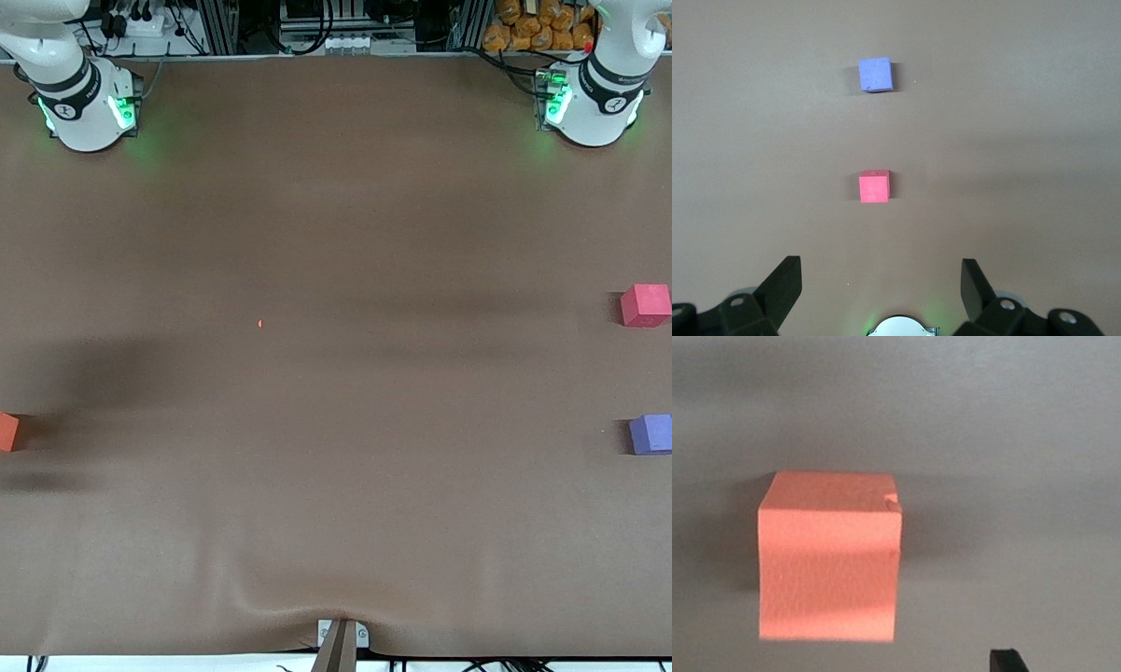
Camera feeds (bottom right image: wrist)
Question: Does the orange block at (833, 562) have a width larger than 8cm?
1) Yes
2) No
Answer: 2)

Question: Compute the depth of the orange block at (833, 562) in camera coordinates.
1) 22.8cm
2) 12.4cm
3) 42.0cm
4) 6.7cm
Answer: 1)

